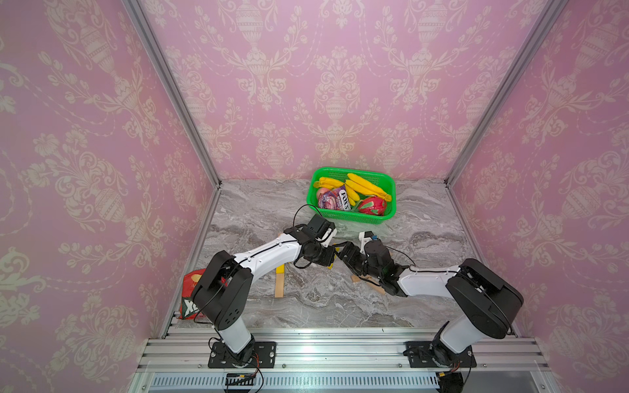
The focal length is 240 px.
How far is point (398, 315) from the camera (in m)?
0.83
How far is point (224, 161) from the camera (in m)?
1.17
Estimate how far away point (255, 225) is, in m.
1.06
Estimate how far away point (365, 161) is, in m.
1.17
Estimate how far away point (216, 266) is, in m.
0.48
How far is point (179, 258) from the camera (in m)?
0.95
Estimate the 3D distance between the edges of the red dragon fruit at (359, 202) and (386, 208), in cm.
11.5
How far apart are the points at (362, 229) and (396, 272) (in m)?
0.36
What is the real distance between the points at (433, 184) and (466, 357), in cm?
74.8
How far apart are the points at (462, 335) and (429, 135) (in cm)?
78.7
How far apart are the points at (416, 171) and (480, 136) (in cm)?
30.3
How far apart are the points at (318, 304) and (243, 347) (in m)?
0.29
